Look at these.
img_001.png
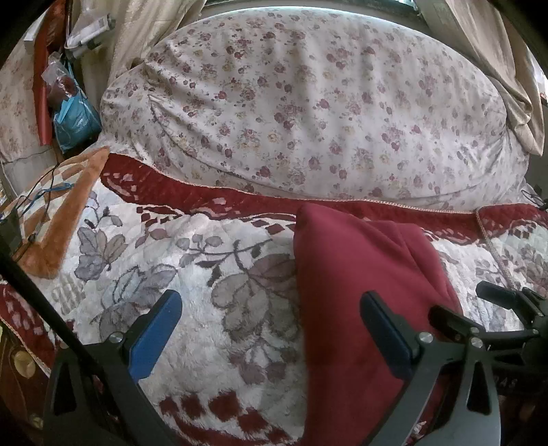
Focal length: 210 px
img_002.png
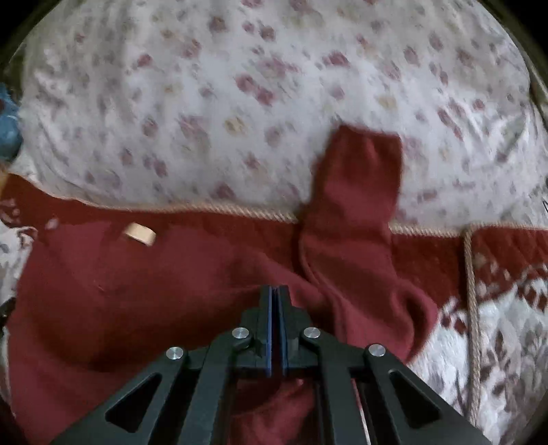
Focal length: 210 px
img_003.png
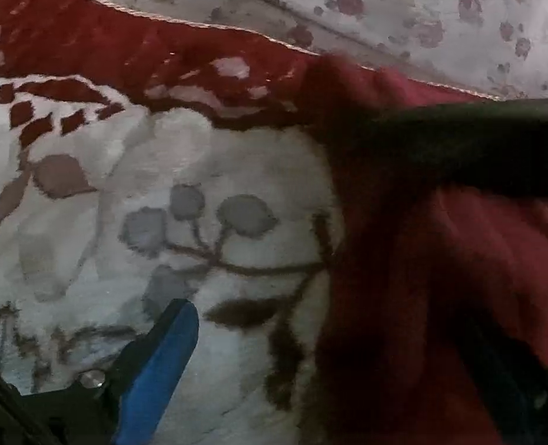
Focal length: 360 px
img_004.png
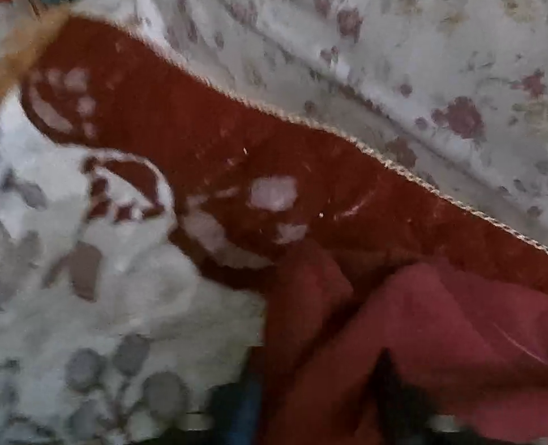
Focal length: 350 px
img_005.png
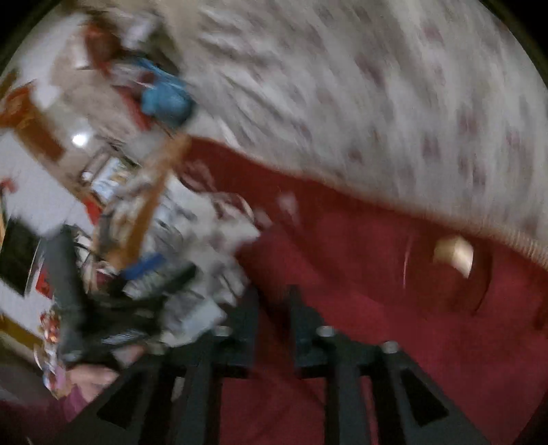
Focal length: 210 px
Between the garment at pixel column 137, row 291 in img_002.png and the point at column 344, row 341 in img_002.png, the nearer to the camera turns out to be the point at column 344, row 341 in img_002.png.
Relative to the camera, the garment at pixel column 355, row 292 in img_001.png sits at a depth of 6 inches.
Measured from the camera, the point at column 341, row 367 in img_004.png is 4 inches away.
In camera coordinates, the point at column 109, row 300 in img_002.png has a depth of 6 inches.
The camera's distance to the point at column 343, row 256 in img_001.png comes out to 8 inches.
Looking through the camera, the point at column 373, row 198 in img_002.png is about 8 inches away.
